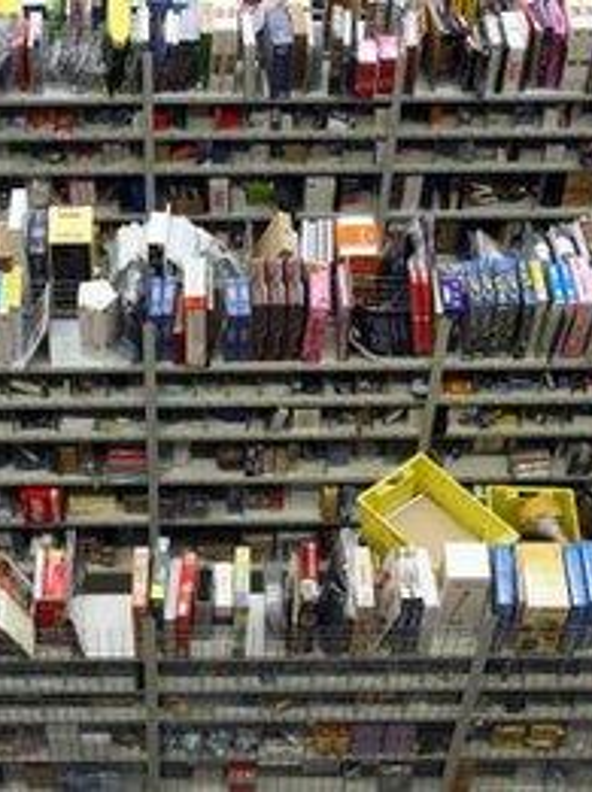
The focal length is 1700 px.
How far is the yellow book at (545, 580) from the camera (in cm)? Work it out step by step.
Edge pixels: (539, 541), (546, 629)
Actual size ~ 33.9 cm
Size in pixels = sqrt((546 - 539)**2 + (629 - 541)**2) = 88 px
Depth = focal length * actual size / size in pixels = 1700 * 33.9 / 88 = 654.9 cm
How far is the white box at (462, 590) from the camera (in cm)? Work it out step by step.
Edge pixels: (469, 541), (465, 628)
Actual size ~ 33.7 cm
Size in pixels = sqrt((469 - 465)**2 + (628 - 541)**2) = 87 px
Depth = focal length * actual size / size in pixels = 1700 * 33.7 / 87 = 658.5 cm
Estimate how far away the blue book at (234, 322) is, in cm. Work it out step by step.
Edge pixels: (238, 274), (236, 360)
Actual size ~ 37.7 cm
Size in pixels = sqrt((238 - 236)**2 + (360 - 274)**2) = 86 px
Depth = focal length * actual size / size in pixels = 1700 * 37.7 / 86 = 745.2 cm
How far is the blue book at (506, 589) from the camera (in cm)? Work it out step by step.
Edge pixels: (503, 544), (506, 643)
Actual size ~ 38.2 cm
Size in pixels = sqrt((506 - 503)**2 + (643 - 544)**2) = 99 px
Depth = focal length * actual size / size in pixels = 1700 * 38.2 / 99 = 656.0 cm
